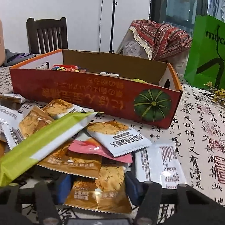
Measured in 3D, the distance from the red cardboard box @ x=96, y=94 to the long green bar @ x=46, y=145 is 13.1 cm.
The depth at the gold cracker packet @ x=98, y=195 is 11.8 cm.
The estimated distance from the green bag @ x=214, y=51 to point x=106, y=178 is 54.3 cm.
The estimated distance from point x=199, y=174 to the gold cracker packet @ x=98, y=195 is 14.3 cm.
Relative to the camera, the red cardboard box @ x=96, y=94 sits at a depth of 26.0 cm.
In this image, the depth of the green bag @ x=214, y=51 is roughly 43.6 cm.
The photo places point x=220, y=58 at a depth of 44.3 cm.
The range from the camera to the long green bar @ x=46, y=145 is 15.4 cm.
